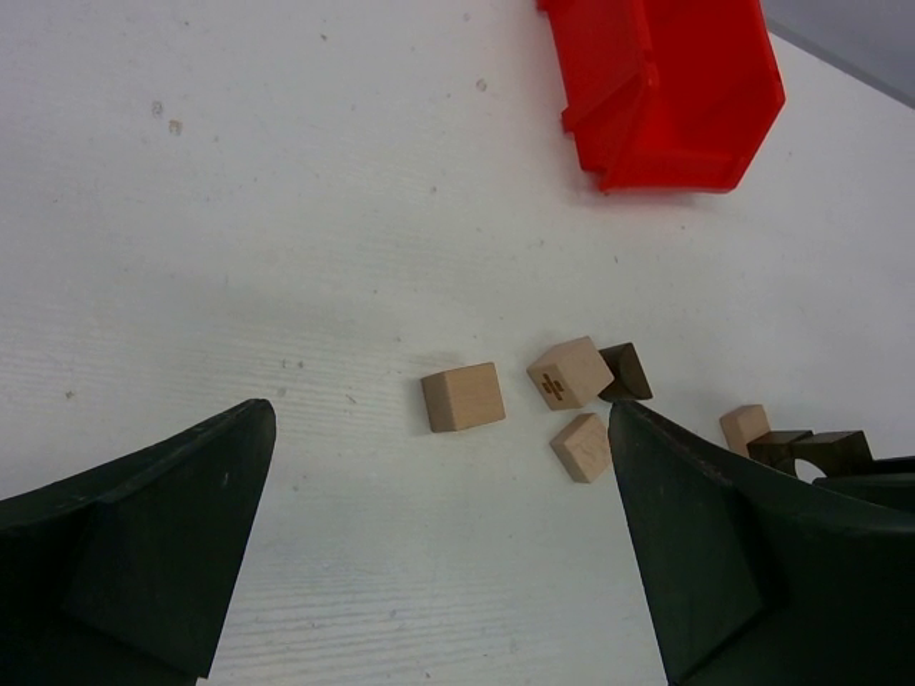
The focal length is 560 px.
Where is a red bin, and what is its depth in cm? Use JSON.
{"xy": [675, 92], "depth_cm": 41.3}
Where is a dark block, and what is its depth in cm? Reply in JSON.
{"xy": [631, 382], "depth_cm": 32.6}
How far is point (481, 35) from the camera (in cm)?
35.7
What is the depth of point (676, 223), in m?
0.409
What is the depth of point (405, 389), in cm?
29.5
